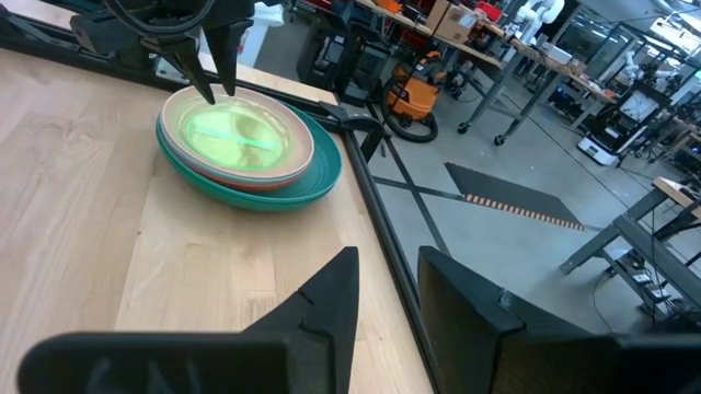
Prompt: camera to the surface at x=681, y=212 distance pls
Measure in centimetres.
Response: That's 211.5 cm.

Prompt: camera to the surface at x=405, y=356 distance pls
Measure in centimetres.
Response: That's 38.9 cm.

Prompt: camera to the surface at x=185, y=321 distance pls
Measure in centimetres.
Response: That's 31.8 cm.

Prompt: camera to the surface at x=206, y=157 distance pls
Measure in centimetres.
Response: That's 41.6 cm.

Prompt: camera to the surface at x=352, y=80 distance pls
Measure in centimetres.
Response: That's 303.9 cm.

